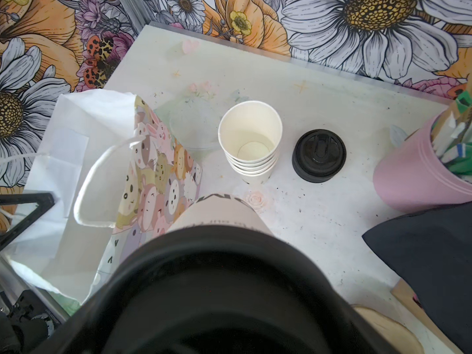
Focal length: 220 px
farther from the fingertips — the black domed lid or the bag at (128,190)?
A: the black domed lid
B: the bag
A

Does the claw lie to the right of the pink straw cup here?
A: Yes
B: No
B

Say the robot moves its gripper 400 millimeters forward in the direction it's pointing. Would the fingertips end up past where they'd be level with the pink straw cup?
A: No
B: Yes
B

